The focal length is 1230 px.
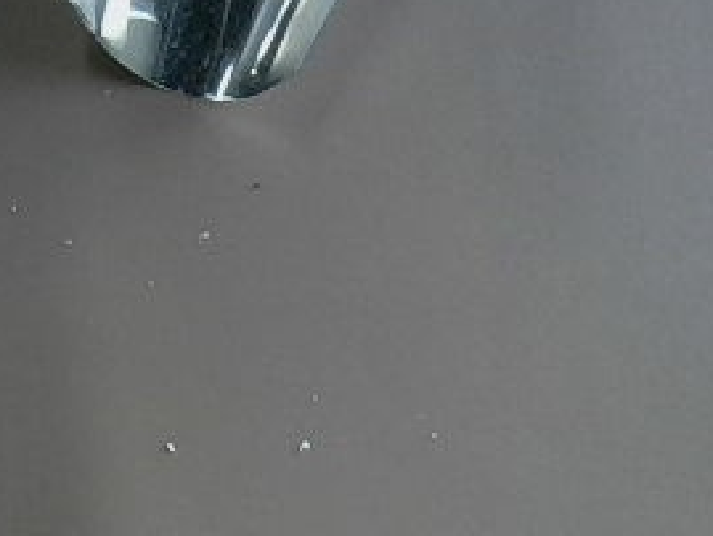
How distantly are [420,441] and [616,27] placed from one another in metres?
0.132

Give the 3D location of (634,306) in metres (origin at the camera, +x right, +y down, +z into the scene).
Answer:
(0.081, 0.011, 0.362)

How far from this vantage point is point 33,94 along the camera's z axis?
0.357 metres

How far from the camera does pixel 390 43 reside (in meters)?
0.362

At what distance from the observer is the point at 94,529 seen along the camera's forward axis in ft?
1.154

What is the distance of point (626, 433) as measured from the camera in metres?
0.360

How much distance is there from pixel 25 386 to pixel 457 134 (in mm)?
145

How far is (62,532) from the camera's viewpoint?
0.351m

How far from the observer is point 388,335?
358 millimetres

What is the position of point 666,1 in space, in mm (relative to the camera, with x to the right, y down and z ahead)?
(89, -76, 366)

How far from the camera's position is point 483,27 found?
364 millimetres

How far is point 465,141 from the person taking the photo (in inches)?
14.24

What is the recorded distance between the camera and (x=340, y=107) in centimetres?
36.1

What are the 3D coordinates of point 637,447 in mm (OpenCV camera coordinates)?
(82, 53, 360)

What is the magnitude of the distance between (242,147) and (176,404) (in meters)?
0.077

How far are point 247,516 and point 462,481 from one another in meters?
0.064

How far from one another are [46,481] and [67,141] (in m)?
0.099

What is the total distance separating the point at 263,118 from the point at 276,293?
0.051 metres
